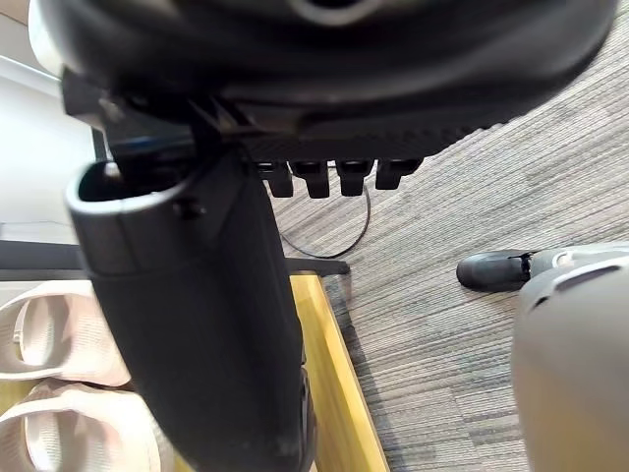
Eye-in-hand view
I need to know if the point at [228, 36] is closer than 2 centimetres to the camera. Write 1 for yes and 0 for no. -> 0
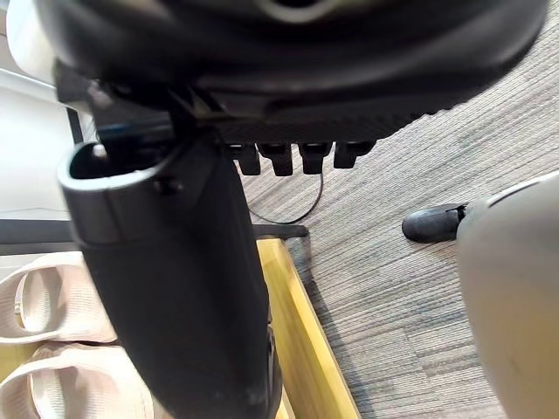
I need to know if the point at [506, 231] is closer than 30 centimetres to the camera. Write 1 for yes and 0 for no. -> 1
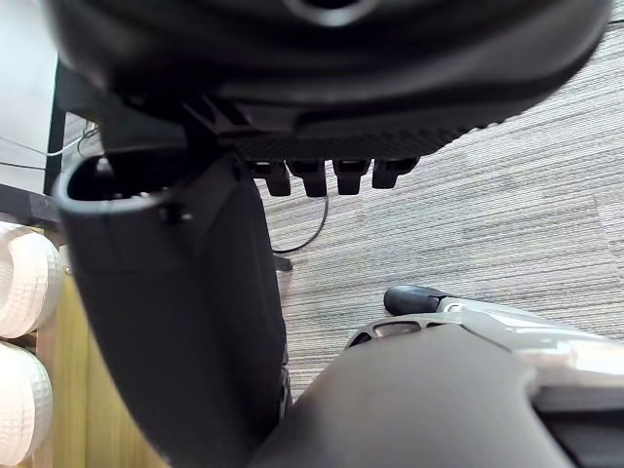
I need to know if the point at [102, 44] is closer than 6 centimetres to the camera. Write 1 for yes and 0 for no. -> 1
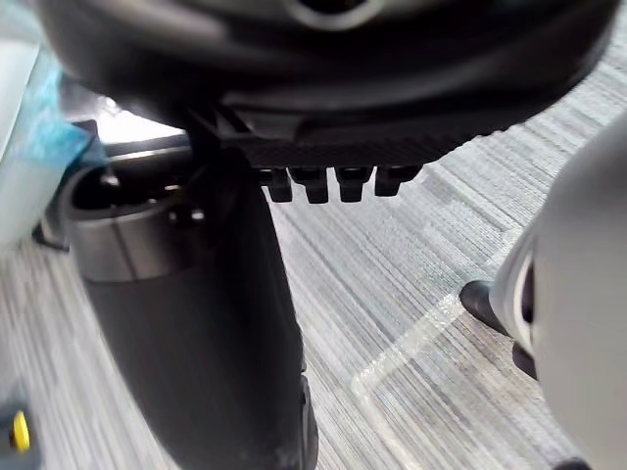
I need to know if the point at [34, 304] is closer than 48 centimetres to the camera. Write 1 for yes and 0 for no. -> 0
